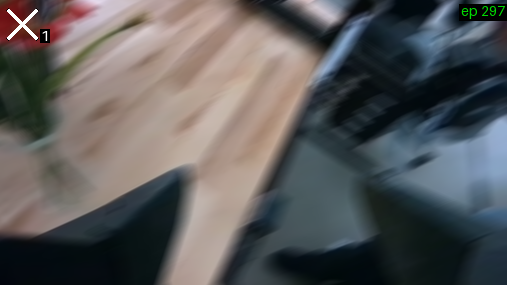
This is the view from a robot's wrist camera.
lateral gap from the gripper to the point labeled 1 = left by 5.2 inches
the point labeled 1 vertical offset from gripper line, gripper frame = up by 2.4 inches
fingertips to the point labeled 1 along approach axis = 2.2 inches
